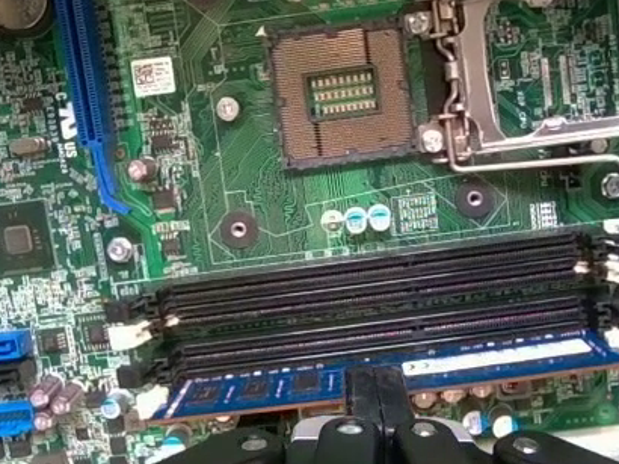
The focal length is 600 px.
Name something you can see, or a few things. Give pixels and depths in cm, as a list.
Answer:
- green motherboard (242, 180): 18.9 cm
- ram (299, 386): 18.2 cm

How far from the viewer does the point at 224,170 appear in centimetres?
18.9

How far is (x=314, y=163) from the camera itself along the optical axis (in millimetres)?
185

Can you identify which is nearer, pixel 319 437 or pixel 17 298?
pixel 319 437

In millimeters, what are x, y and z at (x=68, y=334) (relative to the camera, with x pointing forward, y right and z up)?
(201, -79, -34)

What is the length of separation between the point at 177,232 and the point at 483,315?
10.0 centimetres

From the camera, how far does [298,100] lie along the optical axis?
183 mm

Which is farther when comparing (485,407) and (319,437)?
(485,407)

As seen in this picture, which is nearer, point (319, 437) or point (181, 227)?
point (319, 437)

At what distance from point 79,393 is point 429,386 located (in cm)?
11.6

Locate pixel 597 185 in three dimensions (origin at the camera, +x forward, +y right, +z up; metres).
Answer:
(0.182, 0.090, 0.015)

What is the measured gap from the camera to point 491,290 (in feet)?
0.61

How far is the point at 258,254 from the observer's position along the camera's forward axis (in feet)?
0.63

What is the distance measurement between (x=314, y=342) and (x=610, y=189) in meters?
0.10

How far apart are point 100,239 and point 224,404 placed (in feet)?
0.22

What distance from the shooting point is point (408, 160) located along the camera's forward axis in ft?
0.61

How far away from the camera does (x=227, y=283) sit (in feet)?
0.62

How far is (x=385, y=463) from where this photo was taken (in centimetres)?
11.8
